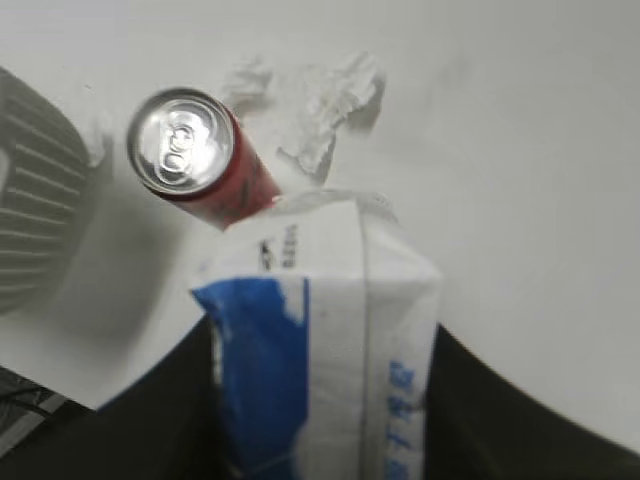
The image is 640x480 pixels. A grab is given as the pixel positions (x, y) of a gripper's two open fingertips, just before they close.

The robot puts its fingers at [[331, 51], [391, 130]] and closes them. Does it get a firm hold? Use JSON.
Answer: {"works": true}

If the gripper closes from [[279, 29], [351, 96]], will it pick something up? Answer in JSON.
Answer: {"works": false, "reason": "finger_hits_object"}

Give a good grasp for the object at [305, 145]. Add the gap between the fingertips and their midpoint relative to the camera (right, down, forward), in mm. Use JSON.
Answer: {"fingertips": [[311, 57], [383, 129]], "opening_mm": 82, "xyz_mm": [19, -99, 378]}

